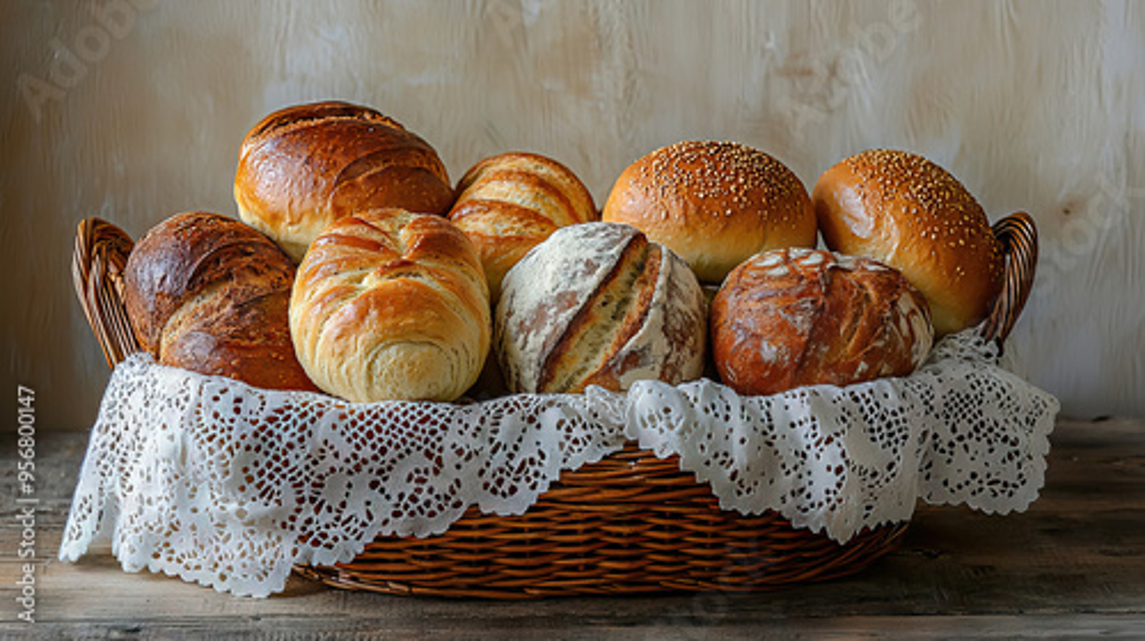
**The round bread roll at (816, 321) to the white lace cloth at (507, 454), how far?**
0.16 metres

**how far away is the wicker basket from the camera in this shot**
0.82 metres

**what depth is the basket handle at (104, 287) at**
0.91 metres

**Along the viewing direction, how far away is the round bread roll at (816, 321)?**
0.84 metres

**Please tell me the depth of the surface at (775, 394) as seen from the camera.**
0.83 metres

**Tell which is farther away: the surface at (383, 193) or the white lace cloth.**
The surface at (383, 193)

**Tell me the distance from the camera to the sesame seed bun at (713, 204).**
0.94 metres

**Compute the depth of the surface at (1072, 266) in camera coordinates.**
1.20 metres

